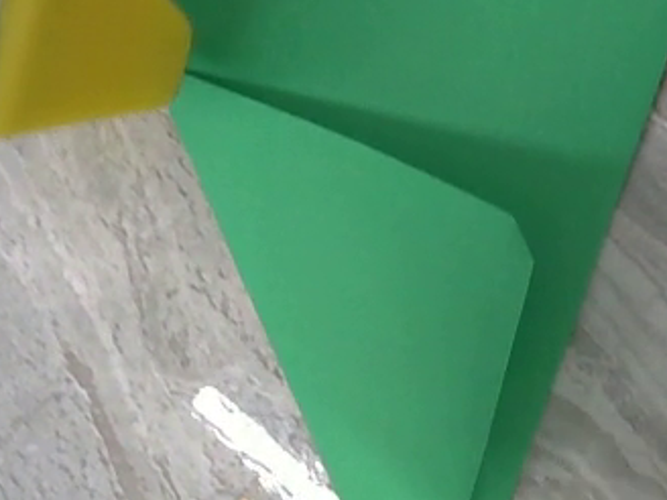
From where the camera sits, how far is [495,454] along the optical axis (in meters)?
0.143

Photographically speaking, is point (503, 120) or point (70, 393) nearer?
point (503, 120)

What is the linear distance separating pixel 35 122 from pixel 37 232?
94mm

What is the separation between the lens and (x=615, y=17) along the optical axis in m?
0.139

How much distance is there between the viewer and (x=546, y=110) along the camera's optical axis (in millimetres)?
143

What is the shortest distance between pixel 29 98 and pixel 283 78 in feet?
0.212

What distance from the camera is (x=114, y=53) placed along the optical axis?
0.400 feet

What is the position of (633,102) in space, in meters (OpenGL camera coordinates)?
(0.052, 0.026, -0.136)

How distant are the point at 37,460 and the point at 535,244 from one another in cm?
13.1

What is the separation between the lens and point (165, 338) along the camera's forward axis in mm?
179

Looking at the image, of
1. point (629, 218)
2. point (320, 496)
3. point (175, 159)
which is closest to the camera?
point (629, 218)

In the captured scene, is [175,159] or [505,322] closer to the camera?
[505,322]

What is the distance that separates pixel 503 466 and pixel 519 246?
1.57 inches

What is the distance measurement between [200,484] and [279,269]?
51 millimetres

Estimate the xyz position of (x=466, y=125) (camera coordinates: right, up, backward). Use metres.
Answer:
(0.025, 0.023, -0.149)

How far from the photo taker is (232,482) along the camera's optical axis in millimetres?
168

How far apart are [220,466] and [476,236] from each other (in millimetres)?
75

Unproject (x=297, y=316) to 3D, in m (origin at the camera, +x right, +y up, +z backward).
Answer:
(-0.007, -0.013, -0.161)

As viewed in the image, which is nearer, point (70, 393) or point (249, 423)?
point (249, 423)

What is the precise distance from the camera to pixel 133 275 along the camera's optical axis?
185 millimetres

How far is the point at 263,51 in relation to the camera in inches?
6.56

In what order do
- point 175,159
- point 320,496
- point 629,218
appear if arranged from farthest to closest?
point 175,159, point 320,496, point 629,218

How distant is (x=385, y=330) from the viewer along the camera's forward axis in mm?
152
